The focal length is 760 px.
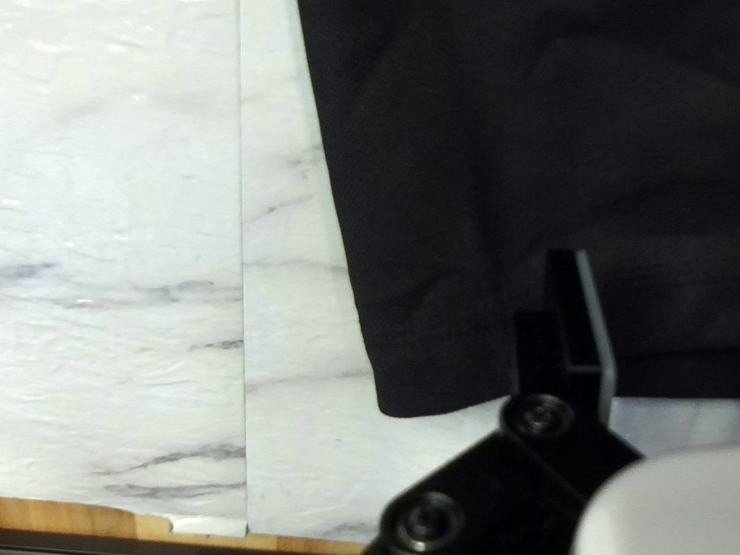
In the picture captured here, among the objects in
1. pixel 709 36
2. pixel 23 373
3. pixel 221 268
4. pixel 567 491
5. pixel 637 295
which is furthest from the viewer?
pixel 23 373

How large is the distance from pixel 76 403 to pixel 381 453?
0.088 meters

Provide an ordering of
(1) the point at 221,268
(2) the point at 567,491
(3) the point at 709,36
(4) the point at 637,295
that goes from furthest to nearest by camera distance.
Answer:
1. (1) the point at 221,268
2. (4) the point at 637,295
3. (3) the point at 709,36
4. (2) the point at 567,491

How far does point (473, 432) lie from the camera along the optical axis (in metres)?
0.221

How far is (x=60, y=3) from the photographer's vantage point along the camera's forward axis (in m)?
0.181

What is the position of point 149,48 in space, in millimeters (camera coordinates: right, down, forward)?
(-50, -52, 183)

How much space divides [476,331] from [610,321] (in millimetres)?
35

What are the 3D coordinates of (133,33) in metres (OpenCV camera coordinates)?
(-0.053, -0.055, 0.182)

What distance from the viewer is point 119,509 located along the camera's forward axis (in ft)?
0.836

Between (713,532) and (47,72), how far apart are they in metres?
0.176

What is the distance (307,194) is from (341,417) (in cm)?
6.9

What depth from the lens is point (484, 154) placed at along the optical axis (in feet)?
0.583

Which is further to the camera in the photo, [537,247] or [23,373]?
[23,373]

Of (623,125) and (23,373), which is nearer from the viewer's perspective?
(623,125)

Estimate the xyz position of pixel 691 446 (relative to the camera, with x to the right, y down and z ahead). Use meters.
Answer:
(0.093, 0.049, 0.213)

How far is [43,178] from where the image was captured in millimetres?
201

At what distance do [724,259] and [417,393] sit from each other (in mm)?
85

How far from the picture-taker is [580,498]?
9.0 centimetres

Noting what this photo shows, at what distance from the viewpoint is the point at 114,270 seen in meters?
0.211

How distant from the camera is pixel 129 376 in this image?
227 mm

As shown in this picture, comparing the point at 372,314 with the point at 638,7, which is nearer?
the point at 638,7

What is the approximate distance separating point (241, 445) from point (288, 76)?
111 millimetres

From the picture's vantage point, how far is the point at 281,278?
206 millimetres
